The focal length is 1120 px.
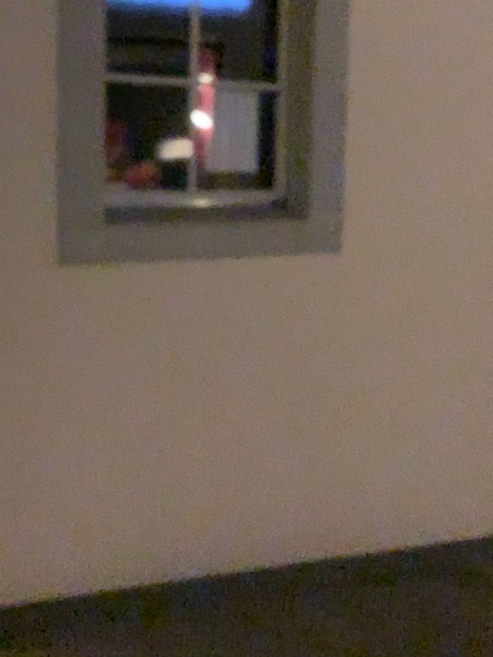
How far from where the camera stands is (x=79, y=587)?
3.67 meters

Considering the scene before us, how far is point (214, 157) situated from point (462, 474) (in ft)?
5.44

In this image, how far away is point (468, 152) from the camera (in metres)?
4.23

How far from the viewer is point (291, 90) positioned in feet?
12.7

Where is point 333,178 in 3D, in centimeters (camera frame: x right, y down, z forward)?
(31, -53, 390)

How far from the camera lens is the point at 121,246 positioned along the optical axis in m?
3.50

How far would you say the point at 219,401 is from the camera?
380 cm

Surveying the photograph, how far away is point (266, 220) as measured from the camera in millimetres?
3816

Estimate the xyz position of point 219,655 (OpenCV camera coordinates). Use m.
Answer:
(-0.08, 0.97, 3.44)

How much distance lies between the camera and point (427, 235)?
4.19 metres

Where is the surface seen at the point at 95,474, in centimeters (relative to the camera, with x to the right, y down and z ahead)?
(-48, 45, 359)

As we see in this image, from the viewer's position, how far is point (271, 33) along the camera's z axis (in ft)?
12.6

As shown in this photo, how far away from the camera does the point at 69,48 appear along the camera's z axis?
3.31 meters
